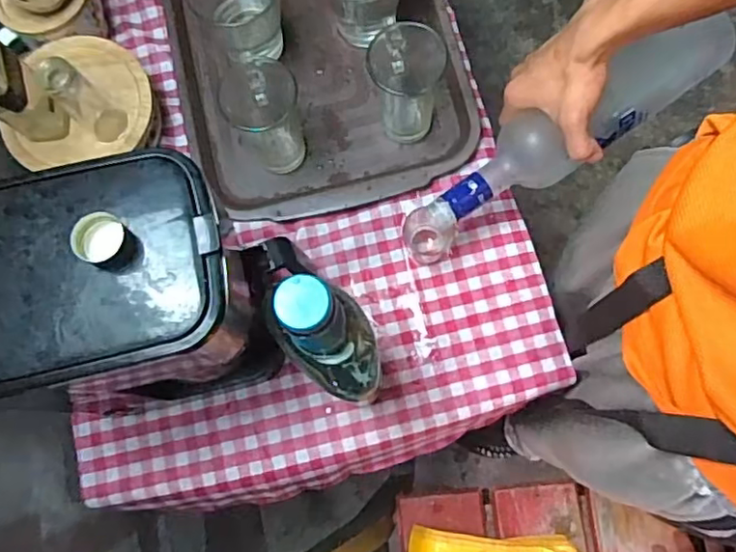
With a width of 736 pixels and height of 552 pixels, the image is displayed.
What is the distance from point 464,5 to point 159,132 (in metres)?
1.012

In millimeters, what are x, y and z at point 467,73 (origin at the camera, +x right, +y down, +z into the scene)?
(108, -218, 649)

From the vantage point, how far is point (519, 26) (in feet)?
4.628

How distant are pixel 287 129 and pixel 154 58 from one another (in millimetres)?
180

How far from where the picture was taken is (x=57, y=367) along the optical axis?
34.9cm

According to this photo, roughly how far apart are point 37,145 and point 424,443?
0.483m

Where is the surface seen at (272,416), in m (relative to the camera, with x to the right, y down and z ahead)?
(-0.092, 0.136, 0.582)

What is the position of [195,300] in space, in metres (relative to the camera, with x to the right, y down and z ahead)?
(-0.102, 0.015, 0.358)

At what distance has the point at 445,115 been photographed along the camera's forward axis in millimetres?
647

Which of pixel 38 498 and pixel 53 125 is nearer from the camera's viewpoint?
pixel 38 498

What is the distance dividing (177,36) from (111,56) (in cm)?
8.8

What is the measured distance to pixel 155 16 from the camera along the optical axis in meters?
0.682

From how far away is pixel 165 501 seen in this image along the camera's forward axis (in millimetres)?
582

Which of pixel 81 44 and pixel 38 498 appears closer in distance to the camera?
pixel 38 498

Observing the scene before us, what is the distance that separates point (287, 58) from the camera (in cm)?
65.8

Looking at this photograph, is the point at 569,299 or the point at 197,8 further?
the point at 197,8

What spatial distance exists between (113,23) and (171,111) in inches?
5.22

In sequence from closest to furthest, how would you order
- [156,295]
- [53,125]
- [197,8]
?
1. [156,295]
2. [53,125]
3. [197,8]

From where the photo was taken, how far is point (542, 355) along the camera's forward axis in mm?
584

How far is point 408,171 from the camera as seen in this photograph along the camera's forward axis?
2.038 feet

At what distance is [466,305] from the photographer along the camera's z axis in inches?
23.57

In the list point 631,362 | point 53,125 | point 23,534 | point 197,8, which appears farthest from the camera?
point 197,8

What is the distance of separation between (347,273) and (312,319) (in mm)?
297
